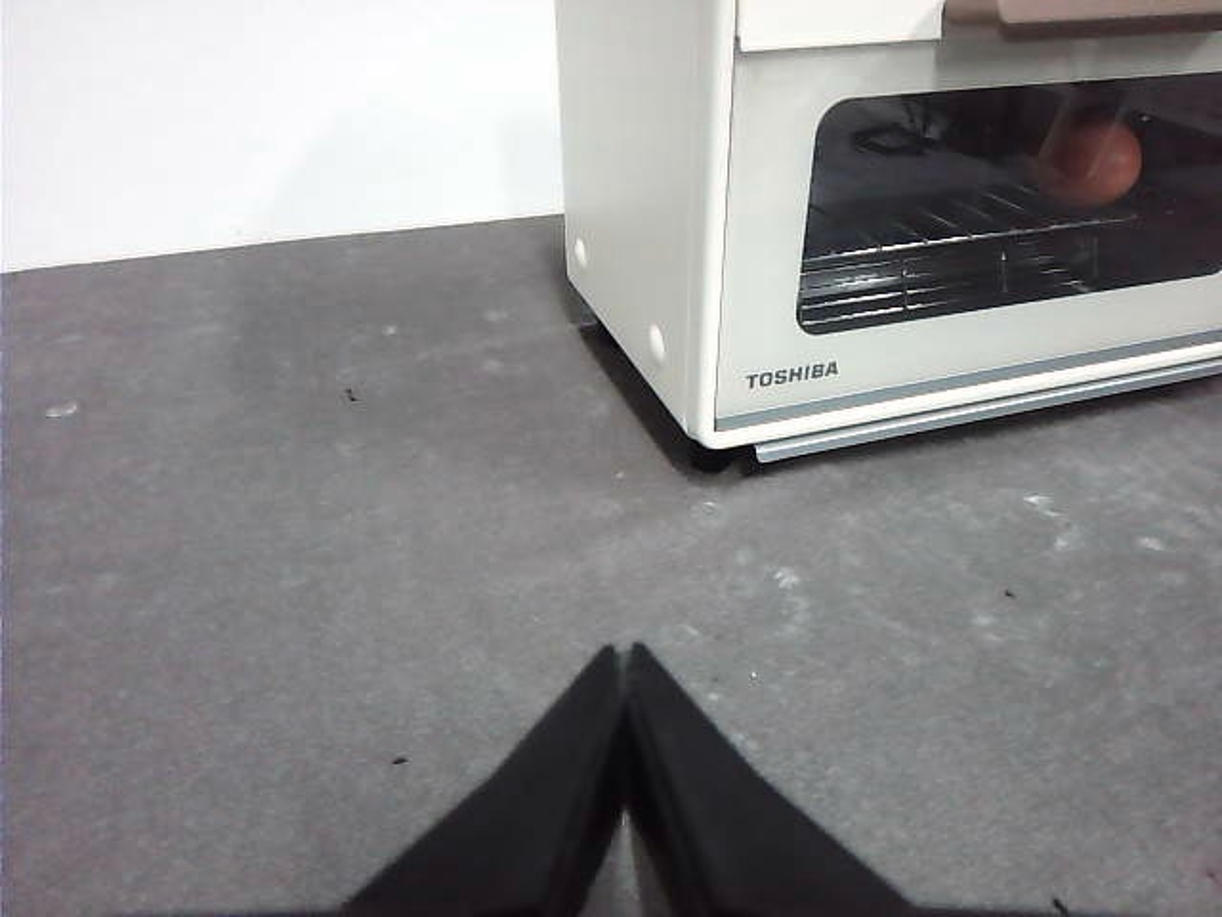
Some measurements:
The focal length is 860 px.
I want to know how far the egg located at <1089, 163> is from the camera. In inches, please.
13.7 inches
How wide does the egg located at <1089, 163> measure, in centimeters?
3.6 centimeters
